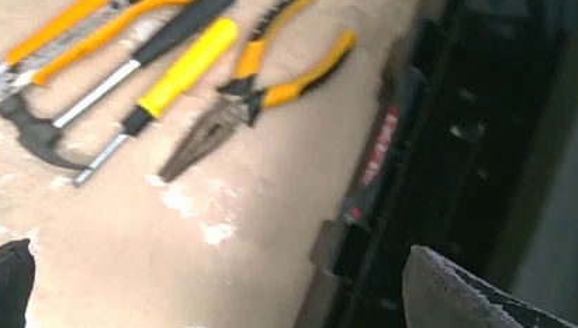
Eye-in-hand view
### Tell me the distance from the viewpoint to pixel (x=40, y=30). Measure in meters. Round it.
Roughly 0.37 m.

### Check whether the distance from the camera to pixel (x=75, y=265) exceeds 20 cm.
Yep.

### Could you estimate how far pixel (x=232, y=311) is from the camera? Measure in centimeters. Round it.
Roughly 40 cm.

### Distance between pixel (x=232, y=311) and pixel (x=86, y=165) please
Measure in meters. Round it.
Roughly 0.14 m.

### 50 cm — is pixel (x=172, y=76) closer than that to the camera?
Yep.

